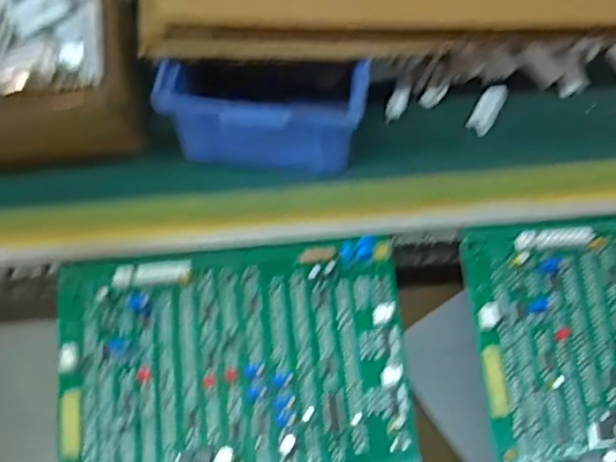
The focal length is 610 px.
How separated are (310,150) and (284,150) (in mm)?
13

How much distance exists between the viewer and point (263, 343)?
1.030 ft

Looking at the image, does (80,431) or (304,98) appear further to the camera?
(304,98)

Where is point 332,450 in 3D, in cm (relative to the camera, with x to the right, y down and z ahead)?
(1.3, 11.1, 28.9)

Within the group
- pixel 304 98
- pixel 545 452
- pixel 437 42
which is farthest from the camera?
pixel 304 98

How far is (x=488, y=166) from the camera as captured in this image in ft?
1.153

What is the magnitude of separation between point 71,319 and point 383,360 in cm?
16.5

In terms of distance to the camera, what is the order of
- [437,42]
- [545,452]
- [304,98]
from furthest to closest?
[304,98] > [437,42] > [545,452]

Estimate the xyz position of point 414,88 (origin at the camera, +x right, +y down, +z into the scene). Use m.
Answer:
(0.063, -0.078, 0.364)

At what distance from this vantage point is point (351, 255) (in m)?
0.324

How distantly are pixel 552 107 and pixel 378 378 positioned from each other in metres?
0.193

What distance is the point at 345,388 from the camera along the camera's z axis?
0.302 meters

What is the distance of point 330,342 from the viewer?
31.3 cm

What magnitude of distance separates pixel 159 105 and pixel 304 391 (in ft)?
0.509

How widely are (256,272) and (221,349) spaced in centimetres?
4.6

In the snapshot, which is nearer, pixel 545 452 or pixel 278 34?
pixel 545 452

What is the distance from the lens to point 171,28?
308 millimetres

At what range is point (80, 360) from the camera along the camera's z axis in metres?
0.313

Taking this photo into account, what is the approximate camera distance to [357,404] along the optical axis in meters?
0.298

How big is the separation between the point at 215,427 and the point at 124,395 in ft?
0.164

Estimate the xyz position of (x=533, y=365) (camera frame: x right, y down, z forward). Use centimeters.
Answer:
(11.9, 7.1, 30.3)

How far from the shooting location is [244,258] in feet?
1.108
